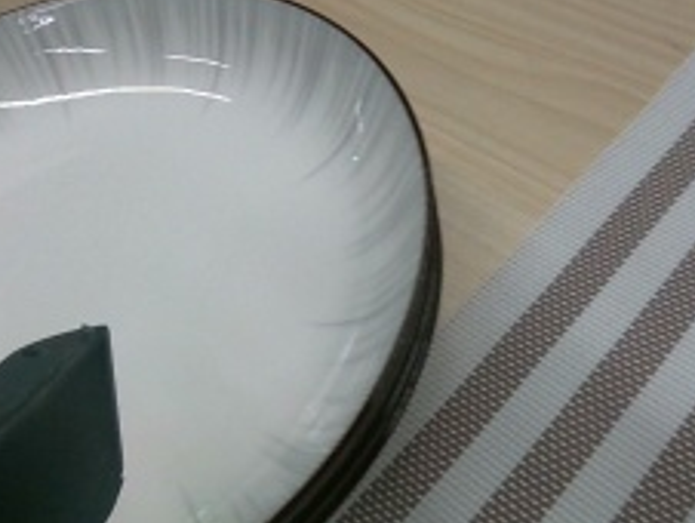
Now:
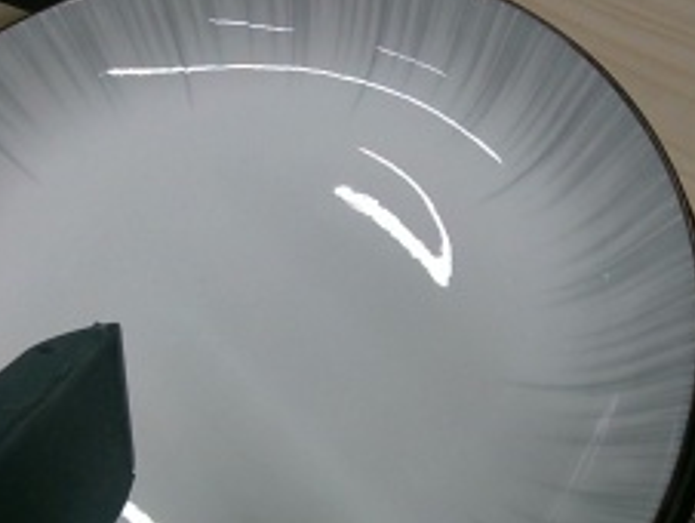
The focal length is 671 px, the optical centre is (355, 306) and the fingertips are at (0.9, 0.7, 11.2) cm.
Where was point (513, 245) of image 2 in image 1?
[324, 216]
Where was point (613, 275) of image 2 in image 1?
[385, 228]
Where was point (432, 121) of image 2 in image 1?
[263, 123]
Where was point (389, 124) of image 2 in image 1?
[230, 129]
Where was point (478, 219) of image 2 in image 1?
[296, 197]
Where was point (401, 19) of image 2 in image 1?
[235, 37]
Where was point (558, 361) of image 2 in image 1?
[346, 302]
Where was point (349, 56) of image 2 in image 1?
[197, 74]
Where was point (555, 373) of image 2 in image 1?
[343, 312]
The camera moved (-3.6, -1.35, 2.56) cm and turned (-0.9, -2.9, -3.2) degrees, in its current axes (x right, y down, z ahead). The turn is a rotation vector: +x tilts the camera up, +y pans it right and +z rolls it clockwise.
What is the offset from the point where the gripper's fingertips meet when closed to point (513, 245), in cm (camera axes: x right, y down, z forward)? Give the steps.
Match in image 1: (324, 216)
Lens distortion: small
With the camera's turn undone = (324, 216) rotated by (0.9, 2.9, 3.2) degrees = (363, 205)
Disparity in x = 363 − 513 = -150 px
Pixels from centre = 363 − 355 = 8 px
Depth = (focal length × move right − pixels from centre × move ahead) / disparity = (671 × (-3.6) − 8 × 2.56) / (-150) = (-2415.6 − 20.48) / (-150) = -2436.08 / (-150) = 16.2 cm
Right of the camera = (x − centre x) × depth / focal length = (513 − 355) × 16.2 / 671 = 3.8 cm
Down from the camera = (y − centre y) × depth / focal length = (245 − 306) × 16.2 / 671 = -1.5 cm
Offset = (right, down, depth) − fingertips = (3.8, -1.5, 16.2) − (0.9, 0.7, 11.2) = (2.9, -2.2, 5.0) cm
Between the fingers? no
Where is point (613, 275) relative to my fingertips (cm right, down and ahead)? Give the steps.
Match in image 1: (385, 228)
Lens distortion: small
With the camera's turn undone = (385, 228) rotated by (0.9, 2.9, 3.2) degrees = (424, 220)
Disparity in x = 424 − 613 = -189 px
Pixels from centre = 424 − 355 = 69 px
Depth = (focal length × move right − pixels from centre × move ahead) / disparity = (671 × (-3.6) − 69 × 2.56) / (-189) = (-2415.6 − 176.64) / (-189) = -2592.24 / (-189) = 13.7 cm
Right of the camera = (x − centre x) × depth / focal length = (613 − 355) × 13.7 / 671 = 5.3 cm
Down from the camera = (y − centre y) × depth / focal length = (275 − 306) × 13.7 / 671 = -0.6 cm
Offset = (right, down, depth) − fingertips = (5.3, -0.6, 13.7) − (0.9, 0.7, 11.2) = (4.4, -1.3, 2.5) cm
Between the fingers? no
